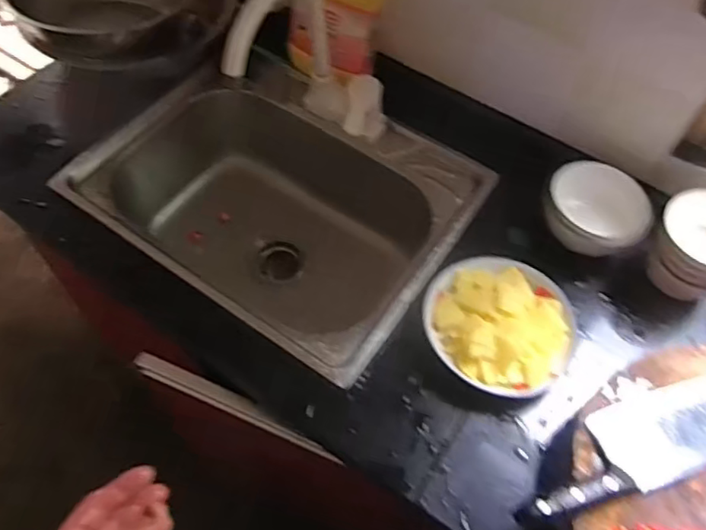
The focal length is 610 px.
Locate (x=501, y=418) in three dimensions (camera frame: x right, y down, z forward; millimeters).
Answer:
(176, 181, 724)

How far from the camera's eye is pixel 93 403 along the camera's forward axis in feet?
4.758

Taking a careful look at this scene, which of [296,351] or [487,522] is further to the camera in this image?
[296,351]

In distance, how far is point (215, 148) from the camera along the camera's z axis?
1017 mm

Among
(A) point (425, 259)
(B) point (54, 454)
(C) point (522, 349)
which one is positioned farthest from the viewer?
(B) point (54, 454)

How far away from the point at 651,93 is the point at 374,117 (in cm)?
37.1

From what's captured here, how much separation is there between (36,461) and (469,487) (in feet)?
3.618

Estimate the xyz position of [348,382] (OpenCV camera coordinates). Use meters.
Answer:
(-0.006, 0.141, 0.734)

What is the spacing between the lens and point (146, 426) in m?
1.485

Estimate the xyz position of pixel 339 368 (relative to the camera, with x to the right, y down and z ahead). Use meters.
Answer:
(-0.016, 0.126, 0.742)

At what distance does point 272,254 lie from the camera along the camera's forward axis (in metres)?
1.022

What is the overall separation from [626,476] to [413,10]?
2.221 feet

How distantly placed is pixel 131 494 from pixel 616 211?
64.4cm

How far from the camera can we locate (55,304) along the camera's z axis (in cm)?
142.9

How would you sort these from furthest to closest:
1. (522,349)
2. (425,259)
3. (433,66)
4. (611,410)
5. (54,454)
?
(54,454) → (433,66) → (425,259) → (522,349) → (611,410)

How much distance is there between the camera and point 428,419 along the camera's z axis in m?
0.721

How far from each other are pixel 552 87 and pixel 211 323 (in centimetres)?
63.3

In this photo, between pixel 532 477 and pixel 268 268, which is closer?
pixel 532 477

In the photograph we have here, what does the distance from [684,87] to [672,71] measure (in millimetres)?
26

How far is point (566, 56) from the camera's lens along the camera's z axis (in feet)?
2.667

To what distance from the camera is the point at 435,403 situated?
732 millimetres

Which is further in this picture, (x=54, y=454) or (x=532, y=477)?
(x=54, y=454)

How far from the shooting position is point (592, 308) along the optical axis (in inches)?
31.67
